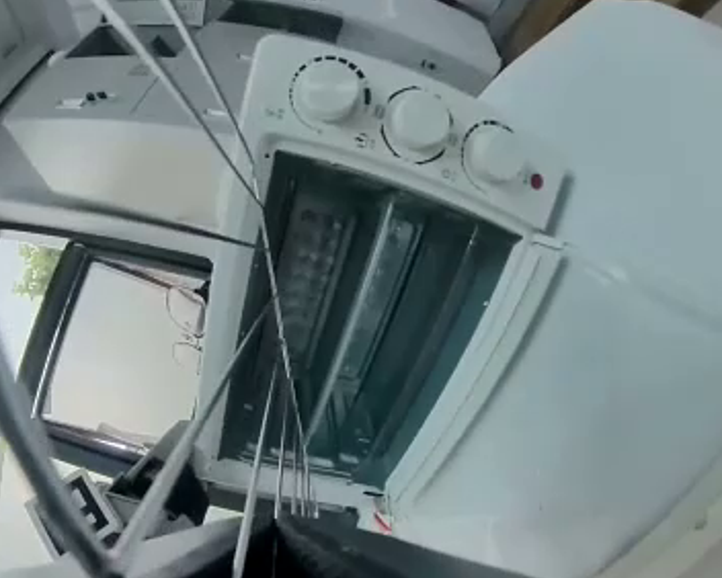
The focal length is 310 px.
Comparing the point at (513, 271) and the point at (7, 304), the smaller distance from the camera belongs to the point at (513, 271).
Comparing the point at (331, 470) and the point at (42, 205), the smaller distance from the camera belongs to the point at (331, 470).
Comparing the point at (91, 177) and the point at (263, 173), the smaller distance from the camera belongs to the point at (263, 173).
From the viewpoint of this photo, the point at (173, 199) is 89.6 cm away.
